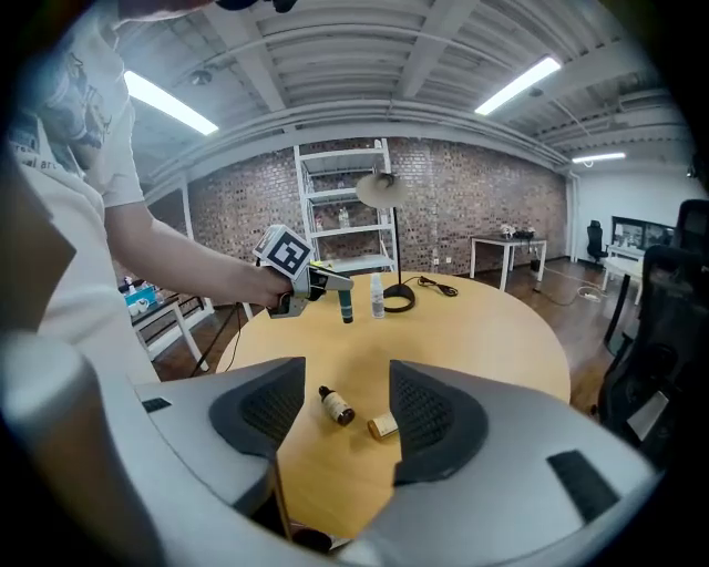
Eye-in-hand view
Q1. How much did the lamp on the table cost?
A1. I can't tell what the lamp cost from a photo.

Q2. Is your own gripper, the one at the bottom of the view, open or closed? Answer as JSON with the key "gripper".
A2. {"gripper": "open"}

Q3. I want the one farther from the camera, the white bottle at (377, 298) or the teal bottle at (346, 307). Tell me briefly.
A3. My answer is the white bottle.

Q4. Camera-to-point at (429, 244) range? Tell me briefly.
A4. 251.2 centimetres, roughly.

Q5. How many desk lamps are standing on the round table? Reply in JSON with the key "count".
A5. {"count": 1}

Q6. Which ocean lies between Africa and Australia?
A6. The Indian Ocean lies between Africa and Australia.

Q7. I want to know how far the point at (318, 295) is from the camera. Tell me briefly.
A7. Around 36.6 centimetres.

